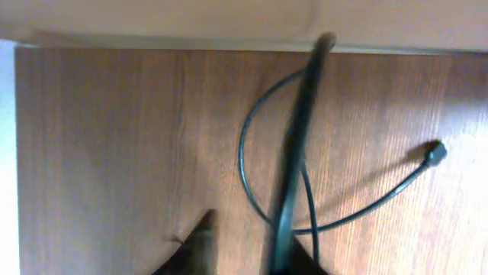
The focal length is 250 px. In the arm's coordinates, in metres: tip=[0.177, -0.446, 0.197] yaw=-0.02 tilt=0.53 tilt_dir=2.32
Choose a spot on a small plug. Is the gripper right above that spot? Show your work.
Small plug: pixel (435, 153)
Going straight down, the gripper lands at: (310, 157)
Error right in the picture ~ 0.117 m
Error up in the picture ~ 0.010 m
Picture right, in the arm's axes = (cos(yaw), sin(yaw)) = (cos(-0.02), sin(-0.02)) = (1.000, -0.020)
Picture up, in the arm's axes = (-sin(yaw), cos(yaw)) = (0.020, 1.000)
Move = error right * picture right + error up * picture up = 0.117 * (1.000, -0.020) + 0.010 * (0.020, 1.000) = (0.117, 0.008) m
New position = tip + move = (0.177, -0.446) + (0.117, 0.008) = (0.294, -0.438) m
Length of the move = sqrt(0.117**2 + 0.008**2) = 0.117 m
Lined up (within 0.02 m)? 0.117 >= 0.02, so no
